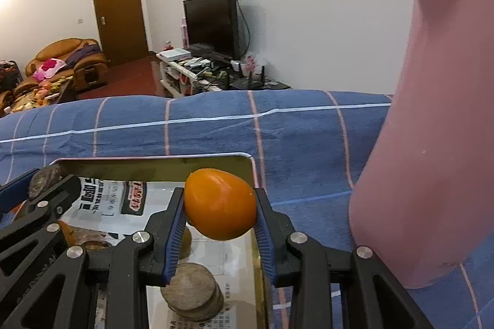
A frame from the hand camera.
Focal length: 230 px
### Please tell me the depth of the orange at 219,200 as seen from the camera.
0.097 metres.

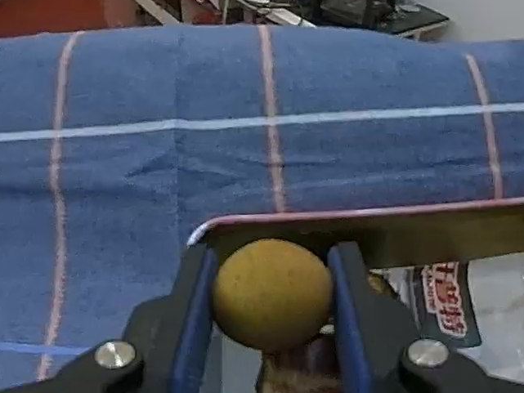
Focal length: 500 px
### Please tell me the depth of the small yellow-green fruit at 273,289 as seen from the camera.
0.102 metres.

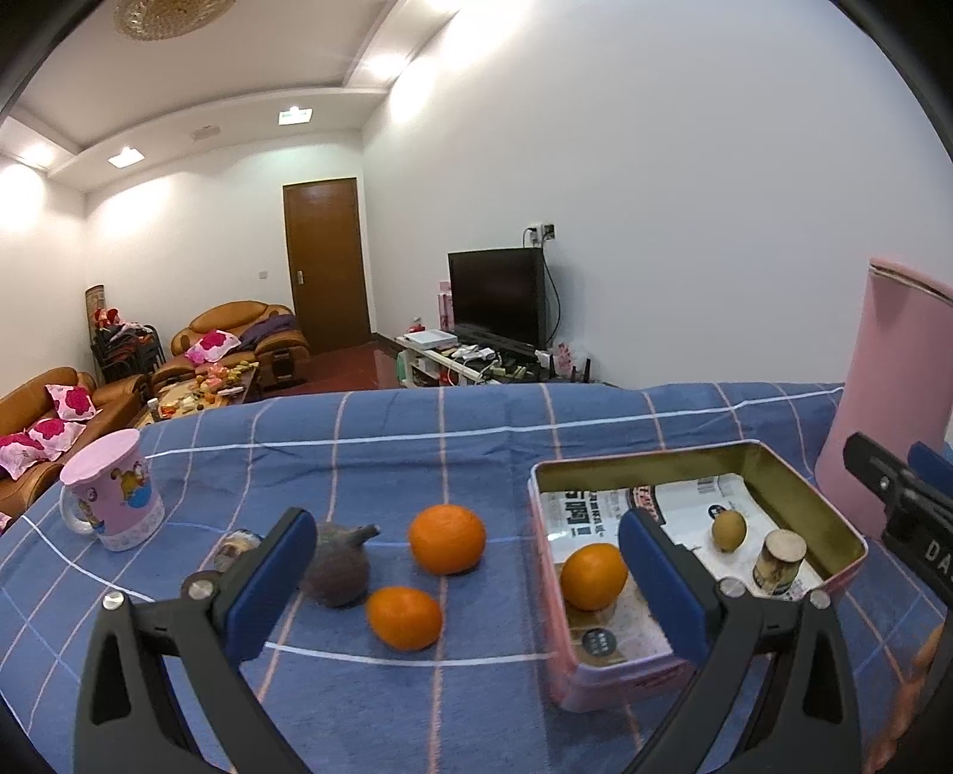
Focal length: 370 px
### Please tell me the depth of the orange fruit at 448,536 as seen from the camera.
0.201 metres.

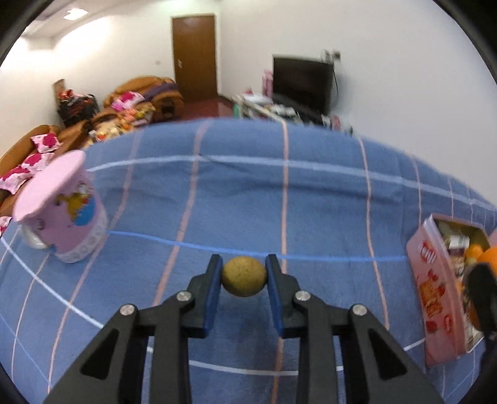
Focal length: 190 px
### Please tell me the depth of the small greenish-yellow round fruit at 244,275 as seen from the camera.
0.102 metres.

